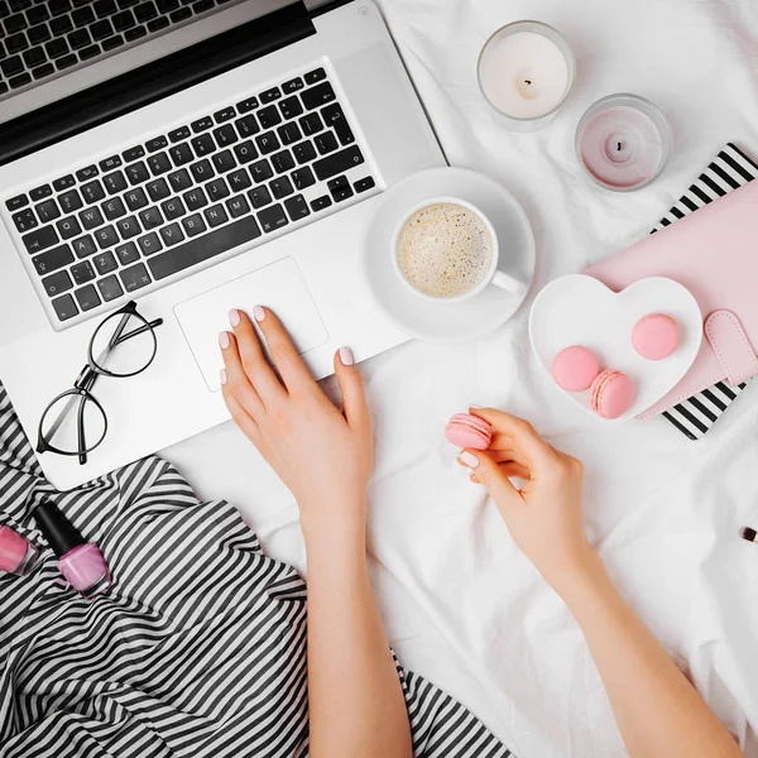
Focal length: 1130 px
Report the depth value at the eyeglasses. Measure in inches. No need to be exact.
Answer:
35
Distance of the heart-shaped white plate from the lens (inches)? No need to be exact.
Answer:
35
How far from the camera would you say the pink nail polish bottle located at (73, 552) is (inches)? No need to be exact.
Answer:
36
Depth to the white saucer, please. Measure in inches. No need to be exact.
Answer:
35
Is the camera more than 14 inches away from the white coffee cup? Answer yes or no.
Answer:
Yes
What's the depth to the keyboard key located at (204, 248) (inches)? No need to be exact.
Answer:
35
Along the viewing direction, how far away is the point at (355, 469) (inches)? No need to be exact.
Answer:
36
